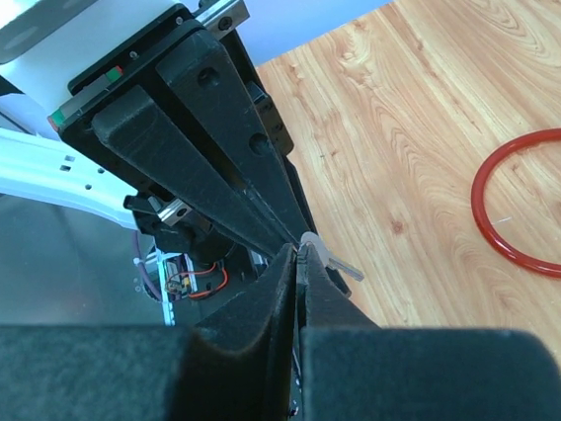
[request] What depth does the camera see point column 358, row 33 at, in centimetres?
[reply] 61.3 cm
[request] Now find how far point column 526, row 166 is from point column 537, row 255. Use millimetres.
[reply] 101 mm
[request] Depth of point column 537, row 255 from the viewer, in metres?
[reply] 0.388 m
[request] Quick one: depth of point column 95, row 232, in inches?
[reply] 23.8 in
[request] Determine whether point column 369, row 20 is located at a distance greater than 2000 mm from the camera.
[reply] no
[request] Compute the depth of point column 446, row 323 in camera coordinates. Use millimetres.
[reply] 391 mm
